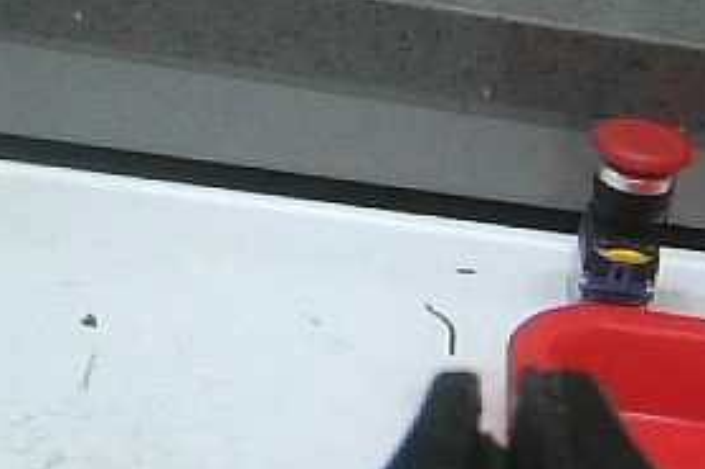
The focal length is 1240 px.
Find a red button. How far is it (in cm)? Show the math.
Pixel: (637, 145)
Edges: (597, 147), (691, 147)
Size in the image = 691 - 597 = 94 px
True size: about 3.6 cm
Distance from the camera = focal length * true size / size in the image = 1240 * 3.6 / 94 = 47.5 cm
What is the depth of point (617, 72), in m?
0.518
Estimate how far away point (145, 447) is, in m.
0.381
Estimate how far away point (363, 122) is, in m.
0.534
